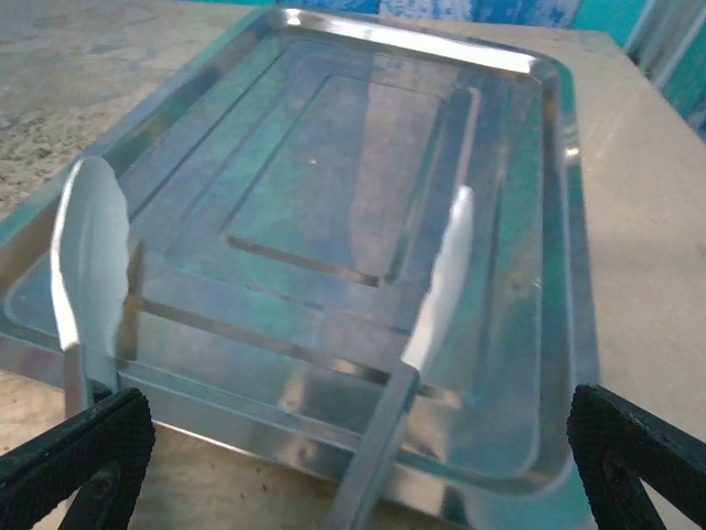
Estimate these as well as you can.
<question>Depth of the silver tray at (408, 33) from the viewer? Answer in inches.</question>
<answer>13.9 in</answer>
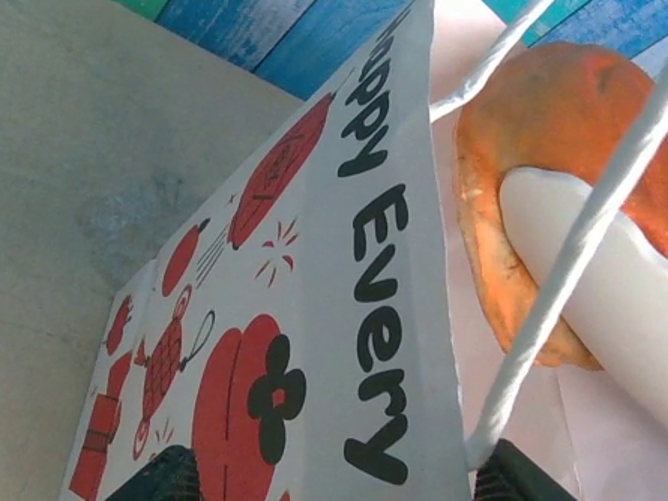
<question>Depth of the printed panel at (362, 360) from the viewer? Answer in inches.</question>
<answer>4.5 in</answer>
